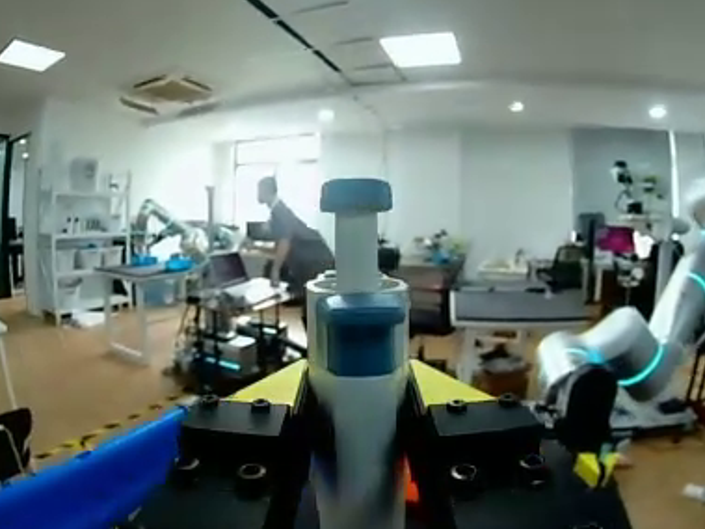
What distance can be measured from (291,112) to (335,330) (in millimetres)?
4910

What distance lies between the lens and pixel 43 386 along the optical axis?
2091mm

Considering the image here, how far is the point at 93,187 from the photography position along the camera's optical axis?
12.803 ft

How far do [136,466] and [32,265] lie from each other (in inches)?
189.54

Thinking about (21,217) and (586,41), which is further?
(21,217)

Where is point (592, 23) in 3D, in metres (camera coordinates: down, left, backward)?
(-1.717, -1.789, -2.112)

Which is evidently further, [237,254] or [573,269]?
[573,269]

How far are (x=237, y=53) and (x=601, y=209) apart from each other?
4867 millimetres

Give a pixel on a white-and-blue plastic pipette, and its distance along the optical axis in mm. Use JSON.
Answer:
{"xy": [359, 293], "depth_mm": 101}

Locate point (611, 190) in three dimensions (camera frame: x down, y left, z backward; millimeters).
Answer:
(-914, -3572, -4554)

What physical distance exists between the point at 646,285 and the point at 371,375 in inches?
194.81

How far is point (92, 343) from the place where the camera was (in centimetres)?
308.2

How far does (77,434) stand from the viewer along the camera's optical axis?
1683mm

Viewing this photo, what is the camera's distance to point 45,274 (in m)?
3.517

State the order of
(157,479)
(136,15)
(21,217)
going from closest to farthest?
(157,479)
(136,15)
(21,217)

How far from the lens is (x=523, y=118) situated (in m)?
4.461

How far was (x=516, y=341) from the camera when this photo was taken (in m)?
3.153

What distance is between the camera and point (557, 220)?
4.817 meters
